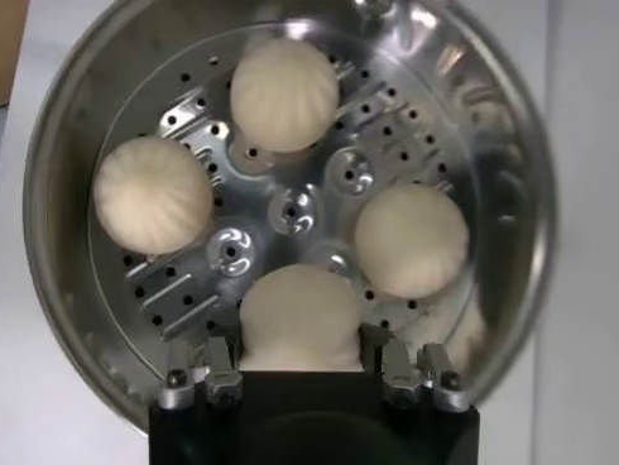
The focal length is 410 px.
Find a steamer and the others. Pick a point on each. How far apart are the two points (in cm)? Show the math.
Steamer: at (62, 215), depth: about 24.7 cm
Others: at (152, 196), depth: about 24.6 cm
Offset across the image: about 5.6 cm
Depth offset = 24.7 - 24.6 = 0.1 cm
Straight-line distance = sqrt(offset across the image^2 + depth offset^2) = sqrt(5.6^2 + 0.1^2) = 5.6 cm
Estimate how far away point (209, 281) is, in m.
0.292
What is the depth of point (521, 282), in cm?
23.5
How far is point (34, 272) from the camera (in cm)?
21.5
